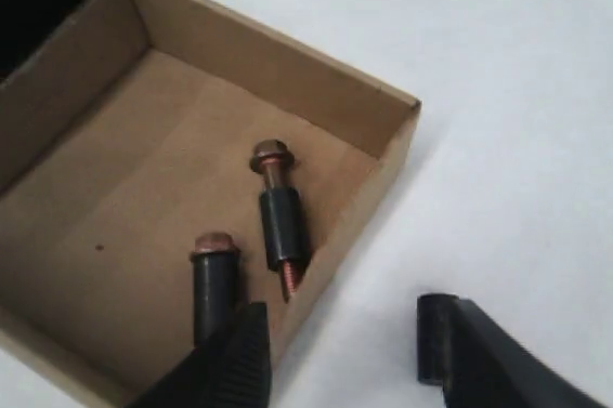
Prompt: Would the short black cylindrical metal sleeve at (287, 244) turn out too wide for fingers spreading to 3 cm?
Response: No

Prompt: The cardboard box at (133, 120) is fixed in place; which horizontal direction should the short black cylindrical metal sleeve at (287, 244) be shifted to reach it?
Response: Left

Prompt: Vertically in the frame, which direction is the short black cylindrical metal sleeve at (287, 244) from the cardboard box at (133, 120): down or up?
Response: Down

